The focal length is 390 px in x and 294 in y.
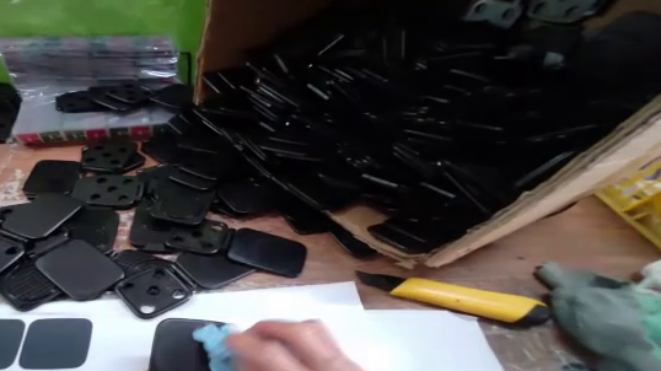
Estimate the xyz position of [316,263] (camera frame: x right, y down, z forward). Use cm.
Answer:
(-1.2, 10.8, 41.1)

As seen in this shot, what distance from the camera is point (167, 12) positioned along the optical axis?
0.53 m

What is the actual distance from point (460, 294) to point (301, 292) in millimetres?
149

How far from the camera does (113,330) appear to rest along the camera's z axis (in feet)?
0.88

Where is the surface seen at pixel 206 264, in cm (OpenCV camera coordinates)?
(-11.5, 10.1, 35.6)

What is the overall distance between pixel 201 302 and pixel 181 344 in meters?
0.10

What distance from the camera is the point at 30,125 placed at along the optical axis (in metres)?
0.44

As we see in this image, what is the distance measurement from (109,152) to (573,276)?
54.7 centimetres

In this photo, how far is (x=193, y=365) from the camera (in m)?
0.22

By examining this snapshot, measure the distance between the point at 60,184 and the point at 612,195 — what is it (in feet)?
2.29

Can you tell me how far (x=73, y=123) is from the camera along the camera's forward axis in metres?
0.47

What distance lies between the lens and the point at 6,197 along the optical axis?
0.36 meters

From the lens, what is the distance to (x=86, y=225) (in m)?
0.35

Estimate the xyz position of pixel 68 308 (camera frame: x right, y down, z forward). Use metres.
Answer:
(-0.220, 0.139, 0.272)

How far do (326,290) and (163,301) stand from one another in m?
0.15

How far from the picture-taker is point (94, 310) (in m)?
0.28

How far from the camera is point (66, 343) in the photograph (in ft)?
0.81
